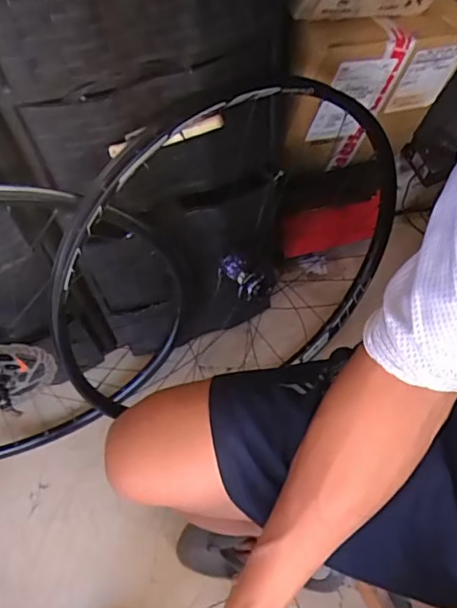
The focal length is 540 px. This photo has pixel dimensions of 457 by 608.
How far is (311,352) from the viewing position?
103.8 centimetres

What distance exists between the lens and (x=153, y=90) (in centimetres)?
60.5

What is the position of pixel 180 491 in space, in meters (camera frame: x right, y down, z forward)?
(-0.043, 0.168, 0.485)

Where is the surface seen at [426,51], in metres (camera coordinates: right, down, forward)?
(0.286, -0.366, 0.769)

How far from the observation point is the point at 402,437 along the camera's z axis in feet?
1.297

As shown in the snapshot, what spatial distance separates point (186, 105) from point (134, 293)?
1.128ft

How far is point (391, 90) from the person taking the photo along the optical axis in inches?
32.22

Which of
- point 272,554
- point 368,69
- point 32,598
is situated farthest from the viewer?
point 32,598

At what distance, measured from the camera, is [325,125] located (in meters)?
0.839

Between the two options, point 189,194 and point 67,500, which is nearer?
point 189,194

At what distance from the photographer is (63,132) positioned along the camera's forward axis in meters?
0.613

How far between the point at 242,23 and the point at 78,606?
2.960 ft

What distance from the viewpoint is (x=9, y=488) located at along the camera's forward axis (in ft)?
3.175

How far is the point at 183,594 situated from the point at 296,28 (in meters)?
0.872

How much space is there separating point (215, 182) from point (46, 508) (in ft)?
2.108

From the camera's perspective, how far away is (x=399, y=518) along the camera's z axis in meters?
0.453

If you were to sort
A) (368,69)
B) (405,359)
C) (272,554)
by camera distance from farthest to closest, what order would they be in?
1. (368,69)
2. (272,554)
3. (405,359)

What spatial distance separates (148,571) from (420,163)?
878 mm

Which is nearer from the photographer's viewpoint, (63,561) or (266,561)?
(266,561)

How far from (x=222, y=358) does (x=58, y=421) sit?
13.10 inches

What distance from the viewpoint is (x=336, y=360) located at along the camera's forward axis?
48.7 cm

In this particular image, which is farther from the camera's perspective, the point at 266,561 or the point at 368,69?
the point at 368,69

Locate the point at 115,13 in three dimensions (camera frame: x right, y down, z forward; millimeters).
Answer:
(-109, -281, 523)
